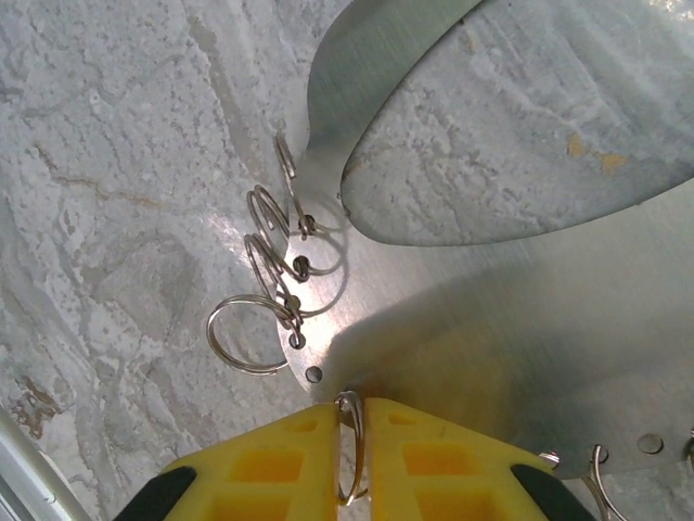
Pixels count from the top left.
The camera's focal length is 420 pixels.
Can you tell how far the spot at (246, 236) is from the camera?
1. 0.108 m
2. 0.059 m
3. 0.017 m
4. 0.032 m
1. 0.108 m
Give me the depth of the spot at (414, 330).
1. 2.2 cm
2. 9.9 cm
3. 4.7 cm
2. 9.9 cm
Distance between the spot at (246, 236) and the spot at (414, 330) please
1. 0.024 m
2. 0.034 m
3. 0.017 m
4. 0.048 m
4. 0.048 m
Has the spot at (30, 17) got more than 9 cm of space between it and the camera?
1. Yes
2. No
1. Yes
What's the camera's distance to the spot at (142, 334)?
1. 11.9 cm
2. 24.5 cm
1. 11.9 cm
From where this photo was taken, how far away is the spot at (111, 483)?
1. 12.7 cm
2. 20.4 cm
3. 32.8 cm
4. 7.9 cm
1. 12.7 cm
